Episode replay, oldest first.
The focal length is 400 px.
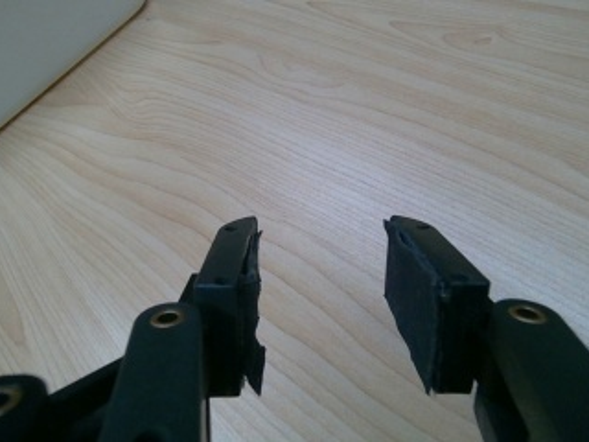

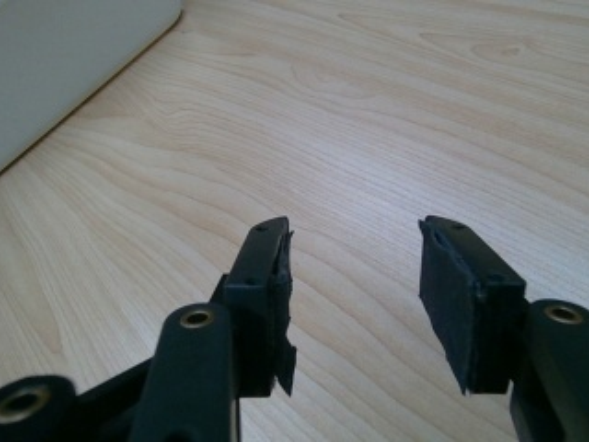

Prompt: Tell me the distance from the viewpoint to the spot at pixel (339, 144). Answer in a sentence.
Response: The spot at pixel (339, 144) sits about 23.9 centimeters away.

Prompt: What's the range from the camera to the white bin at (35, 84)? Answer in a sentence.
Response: The depth is 33.7 centimeters.

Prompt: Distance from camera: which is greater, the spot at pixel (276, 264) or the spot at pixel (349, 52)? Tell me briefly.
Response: Probably the spot at pixel (349, 52).

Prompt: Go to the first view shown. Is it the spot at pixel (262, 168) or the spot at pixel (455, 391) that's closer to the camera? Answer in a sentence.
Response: The spot at pixel (455, 391) is closest.

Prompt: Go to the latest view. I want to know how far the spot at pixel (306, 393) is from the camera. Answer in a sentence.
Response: The spot at pixel (306, 393) sits about 17.1 centimeters away.

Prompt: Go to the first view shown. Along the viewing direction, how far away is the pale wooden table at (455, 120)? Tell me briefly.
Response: 21.4 centimeters, roughly.

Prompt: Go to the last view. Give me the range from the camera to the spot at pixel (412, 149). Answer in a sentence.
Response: I'd say 21.9 centimeters.

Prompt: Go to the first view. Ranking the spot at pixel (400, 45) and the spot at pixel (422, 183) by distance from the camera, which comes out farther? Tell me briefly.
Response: The spot at pixel (400, 45).

